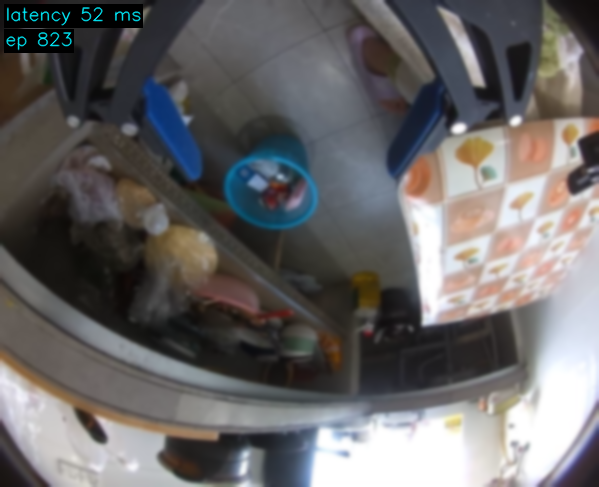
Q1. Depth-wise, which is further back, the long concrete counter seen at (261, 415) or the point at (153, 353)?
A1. The long concrete counter seen at (261, 415).

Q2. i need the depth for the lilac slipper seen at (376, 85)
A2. 0.468 m.

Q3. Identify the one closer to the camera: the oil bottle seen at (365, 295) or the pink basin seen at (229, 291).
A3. The pink basin.

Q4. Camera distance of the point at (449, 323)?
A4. 1.275 m.

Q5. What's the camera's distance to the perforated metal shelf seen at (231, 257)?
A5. 0.588 m.

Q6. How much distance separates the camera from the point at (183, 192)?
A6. 0.479 m.

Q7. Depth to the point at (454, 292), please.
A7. 0.407 m.

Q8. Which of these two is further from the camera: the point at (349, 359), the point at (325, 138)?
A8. The point at (349, 359).

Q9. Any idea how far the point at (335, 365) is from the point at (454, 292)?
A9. 0.800 m.

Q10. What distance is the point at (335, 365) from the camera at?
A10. 1.006 m.

